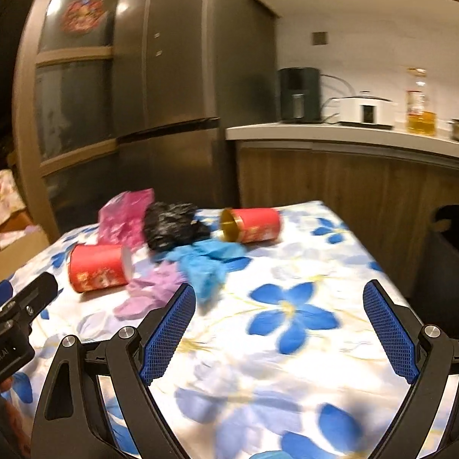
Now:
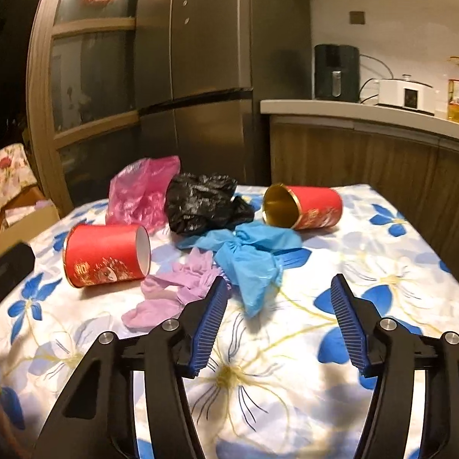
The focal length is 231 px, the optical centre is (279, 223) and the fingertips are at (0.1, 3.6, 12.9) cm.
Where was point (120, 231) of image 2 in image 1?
[109, 249]
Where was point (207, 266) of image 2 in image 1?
[172, 271]
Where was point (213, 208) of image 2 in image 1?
[178, 230]
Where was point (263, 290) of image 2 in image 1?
[210, 287]
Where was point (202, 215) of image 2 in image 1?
[170, 235]
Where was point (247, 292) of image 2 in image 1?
[198, 288]
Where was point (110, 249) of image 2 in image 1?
[103, 262]
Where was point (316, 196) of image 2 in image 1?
[257, 216]
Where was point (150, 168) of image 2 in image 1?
[130, 199]
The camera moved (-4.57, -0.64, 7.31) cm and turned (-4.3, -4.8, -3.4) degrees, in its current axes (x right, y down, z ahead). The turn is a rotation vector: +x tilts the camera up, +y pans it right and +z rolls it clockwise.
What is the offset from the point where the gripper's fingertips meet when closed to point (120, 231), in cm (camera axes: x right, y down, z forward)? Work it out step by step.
Same point in image 1: (109, 249)
Lens distortion: too large to triangulate
Depth by eye ≈ 18.0 cm
Right of the camera ≈ -15.0 cm
Down from the camera ≈ 0.8 cm
Offset = (right, down, depth) − fingertips = (-15.0, 0.8, 18.0) − (0.1, 3.6, 12.9) = (-15.1, -2.8, 5.1) cm
If I closed now, would that point be between the fingertips? no
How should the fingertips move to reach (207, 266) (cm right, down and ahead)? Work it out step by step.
Same point in image 1: (172, 271)
Lens distortion: too large to triangulate
Depth by eye ≈ 20.1 cm
Right of the camera ≈ -6.6 cm
Down from the camera ≈ 3.9 cm
Offset = (right, down, depth) − fingertips = (-6.6, 3.9, 20.1) − (0.1, 3.6, 12.9) = (-6.7, 0.3, 7.2) cm
If I closed now, would that point be between the fingertips? no
